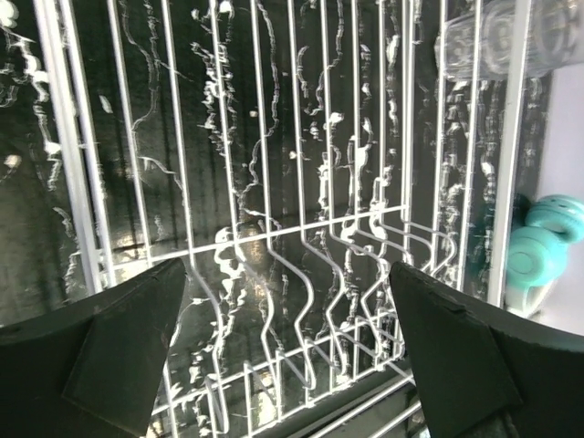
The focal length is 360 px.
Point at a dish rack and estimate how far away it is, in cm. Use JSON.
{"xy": [288, 296], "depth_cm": 32.3}
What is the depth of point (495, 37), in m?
0.34
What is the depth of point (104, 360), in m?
0.08
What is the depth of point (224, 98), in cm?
25.6
